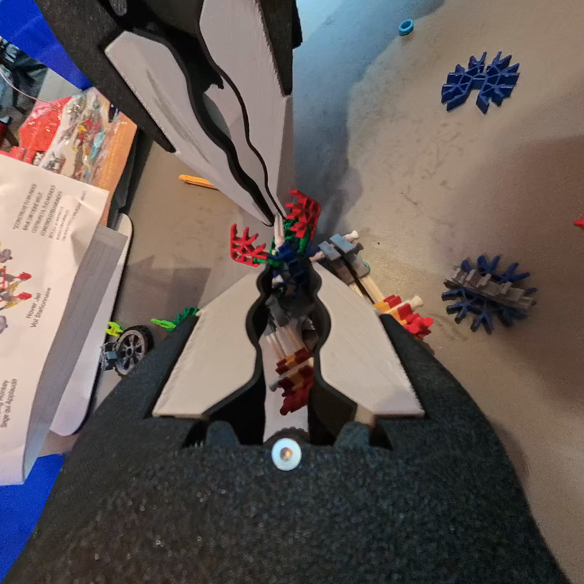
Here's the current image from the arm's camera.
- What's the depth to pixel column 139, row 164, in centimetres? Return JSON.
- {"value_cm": 28.6}
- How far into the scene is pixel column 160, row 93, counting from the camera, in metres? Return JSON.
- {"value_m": 0.110}
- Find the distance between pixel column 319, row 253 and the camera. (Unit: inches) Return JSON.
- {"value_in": 6.0}
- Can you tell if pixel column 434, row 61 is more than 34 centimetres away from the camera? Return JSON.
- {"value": false}
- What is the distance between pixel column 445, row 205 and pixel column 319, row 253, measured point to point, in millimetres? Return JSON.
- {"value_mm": 79}
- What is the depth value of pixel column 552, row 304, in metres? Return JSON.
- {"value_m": 0.121}
